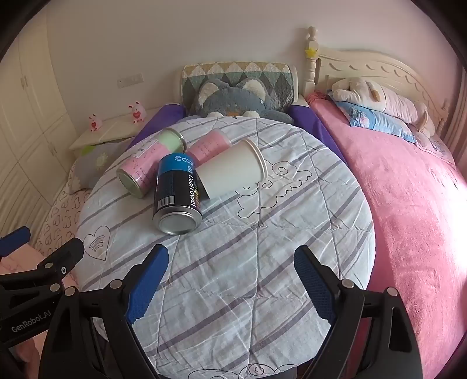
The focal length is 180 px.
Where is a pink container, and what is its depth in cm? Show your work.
Location: (210, 145)
Opposite edges: (191, 158), (225, 135)
Size in pixels = √((225 - 191)² + (158 - 135)²) = 41 px
Actual size ≈ 6.9 cm
Depth = focal length · actual size / size in pixels = 180 · 6.9 / 41 = 30.3 cm
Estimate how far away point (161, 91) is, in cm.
111.0
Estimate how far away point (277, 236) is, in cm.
23.2
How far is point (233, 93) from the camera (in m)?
0.816
